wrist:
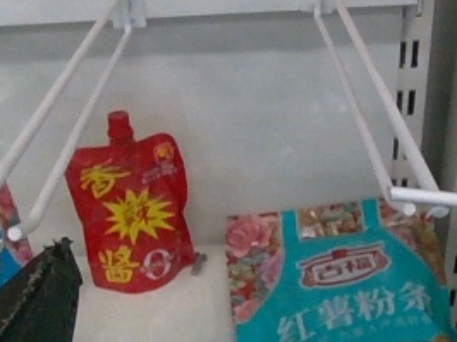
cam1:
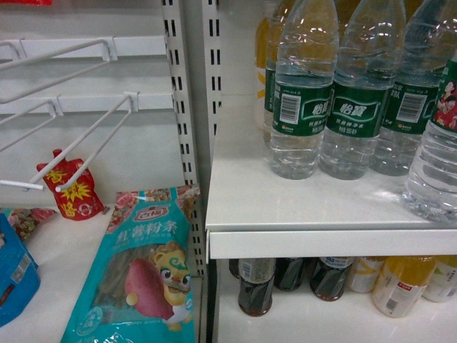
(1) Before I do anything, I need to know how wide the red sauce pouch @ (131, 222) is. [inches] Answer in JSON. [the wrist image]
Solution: {"result_in": 3.6}
